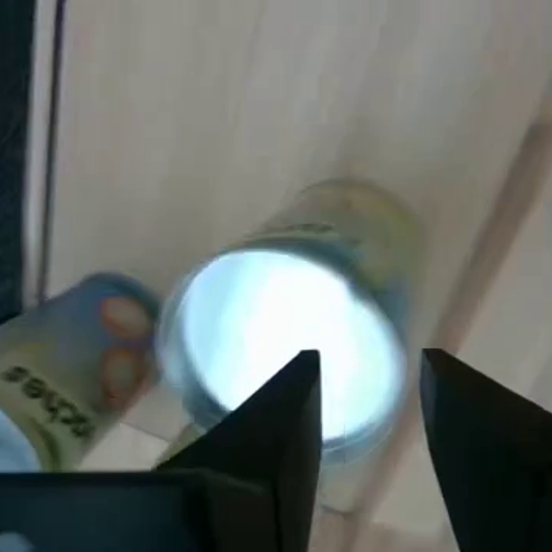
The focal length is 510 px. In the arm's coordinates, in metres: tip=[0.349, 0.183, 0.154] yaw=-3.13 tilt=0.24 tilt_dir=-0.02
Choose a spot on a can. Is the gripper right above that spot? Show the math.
Can: at (13, 405)
Spot straight below the gripper: (379, 344)
Gap right in the image ≈ -0.126 m
Gap up in the image ≈ -0.042 m
Image right, in the arm's axes = (cos(yaw), sin(yaw)) = (cos(-3.13), sin(-3.13)) = (-1.000, -0.012)
Image up, in the arm's axes = (-sin(yaw), cos(yaw)) = (0.012, -1.000)
Move = gap right × image right + gap up × image up = -0.126 × (-1.000, -0.012) + (-0.042) × (0.012, -1.000) = (0.125, 0.044) m
Goal = tip + move = (0.349, 0.183) + (0.125, 0.044) = (0.474, 0.227) m
Distance to move = √(0.125² + 0.044²) = 0.133 m
Lined up (within 0.02 m)? 0.133 ≥ 0.02, so no
